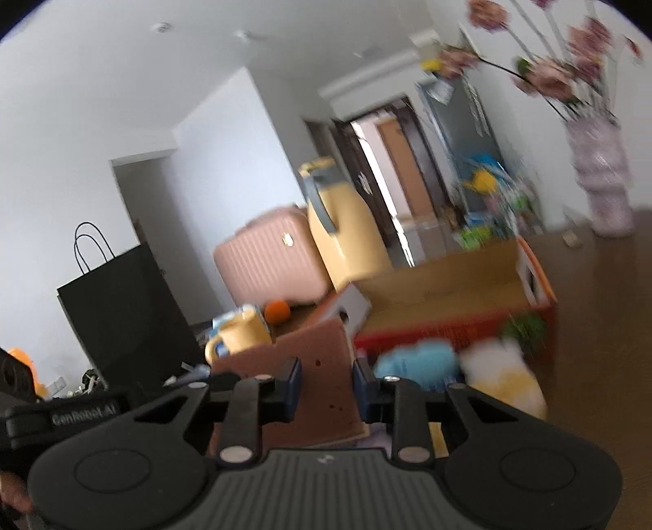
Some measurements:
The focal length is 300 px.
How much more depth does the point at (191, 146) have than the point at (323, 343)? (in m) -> 2.942 metres
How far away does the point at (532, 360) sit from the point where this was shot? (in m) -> 0.269 metres
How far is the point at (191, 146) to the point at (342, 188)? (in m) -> 3.403 metres
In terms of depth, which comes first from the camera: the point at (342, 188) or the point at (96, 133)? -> the point at (342, 188)
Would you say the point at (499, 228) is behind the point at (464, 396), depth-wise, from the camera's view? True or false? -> true
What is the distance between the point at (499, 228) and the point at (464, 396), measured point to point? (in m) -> 2.623 metres
